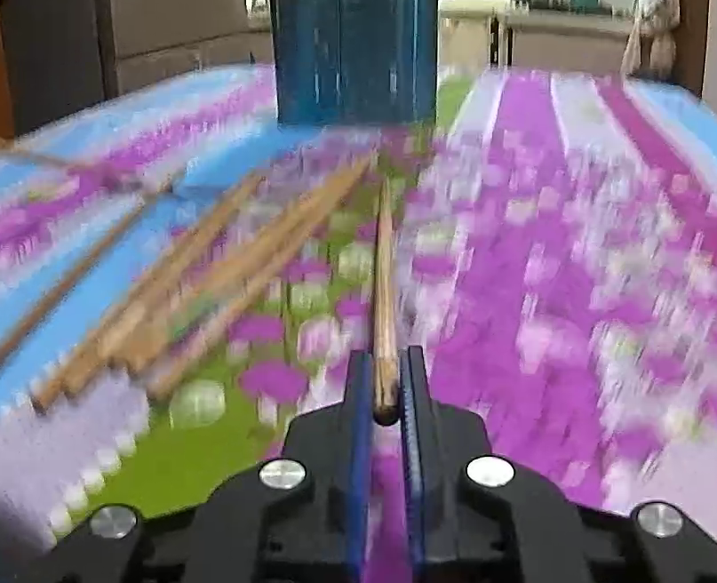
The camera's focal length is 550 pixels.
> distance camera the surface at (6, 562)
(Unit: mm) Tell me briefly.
From where the picture was taken, the surface at (6, 562) is about 116 mm away.
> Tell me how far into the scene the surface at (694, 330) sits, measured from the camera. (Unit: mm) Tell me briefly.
The range from the camera to the surface at (694, 330) is 191 mm.
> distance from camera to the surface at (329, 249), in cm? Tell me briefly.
The surface at (329, 249) sits 26.8 cm from the camera.
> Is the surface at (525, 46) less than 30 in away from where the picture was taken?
No.
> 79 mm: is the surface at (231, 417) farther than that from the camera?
Yes.
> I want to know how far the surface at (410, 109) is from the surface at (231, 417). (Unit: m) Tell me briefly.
Going straight from the surface at (410, 109) to the surface at (231, 417) covers 0.344 m.
